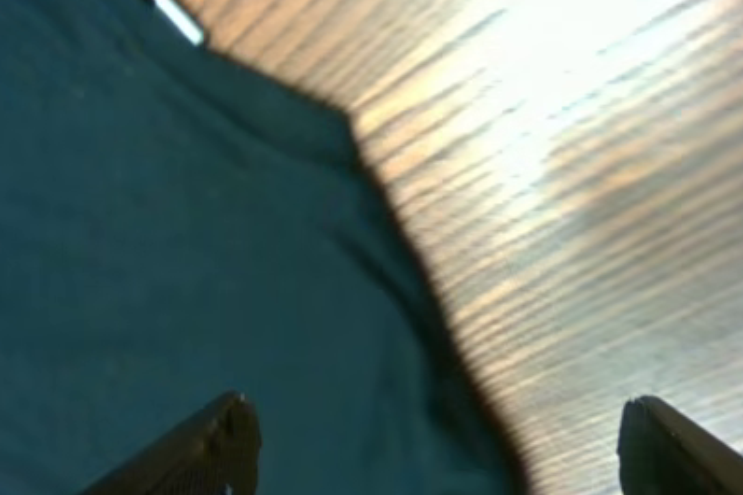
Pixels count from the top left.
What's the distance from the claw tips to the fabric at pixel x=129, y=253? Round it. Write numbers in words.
twenty-three centimetres
